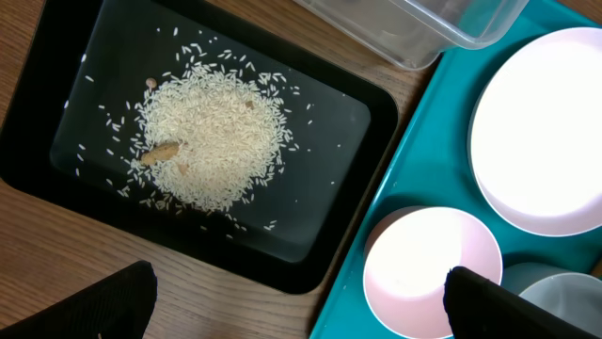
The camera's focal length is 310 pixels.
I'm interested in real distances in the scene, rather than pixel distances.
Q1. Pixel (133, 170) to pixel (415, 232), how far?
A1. Estimated: 26.3 cm.

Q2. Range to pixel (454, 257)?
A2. Roughly 28.8 cm from the viewpoint.

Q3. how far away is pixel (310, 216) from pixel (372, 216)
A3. Approximately 5.9 cm.

